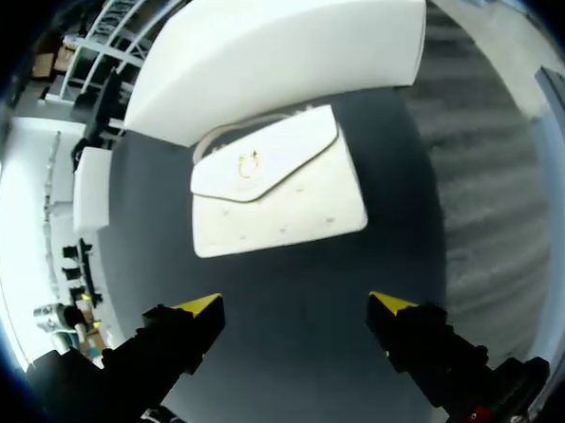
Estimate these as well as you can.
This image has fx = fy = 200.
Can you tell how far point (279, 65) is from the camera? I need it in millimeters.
Depth: 180 mm.

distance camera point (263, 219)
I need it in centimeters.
Looks like 19.3 cm.

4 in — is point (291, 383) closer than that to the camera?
No

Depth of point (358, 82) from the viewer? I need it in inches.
About 8.1 in.

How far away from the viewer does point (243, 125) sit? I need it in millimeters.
That's 287 mm.

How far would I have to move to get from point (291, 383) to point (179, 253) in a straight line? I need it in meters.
0.307 m

